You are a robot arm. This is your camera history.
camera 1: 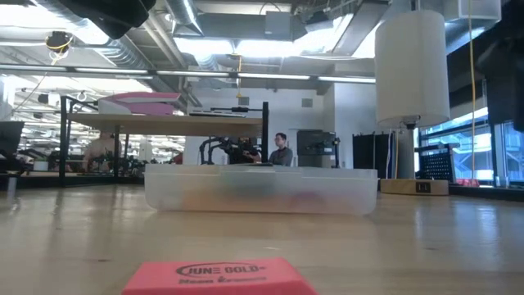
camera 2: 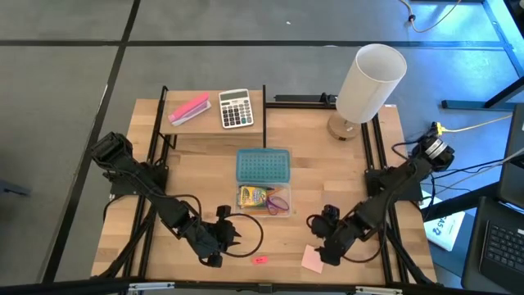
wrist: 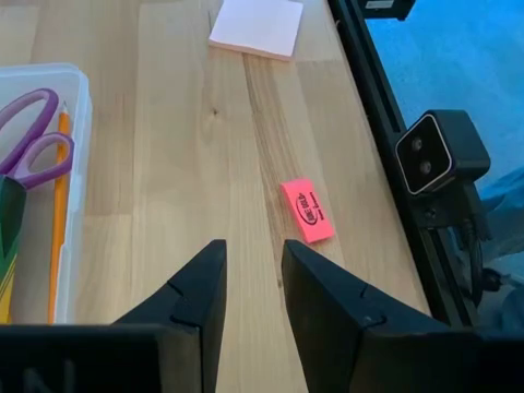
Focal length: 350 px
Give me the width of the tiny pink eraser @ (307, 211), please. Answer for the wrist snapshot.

20 millimeters

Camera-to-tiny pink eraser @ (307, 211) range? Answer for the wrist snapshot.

242 millimeters

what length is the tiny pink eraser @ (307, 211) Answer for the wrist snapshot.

48 millimeters

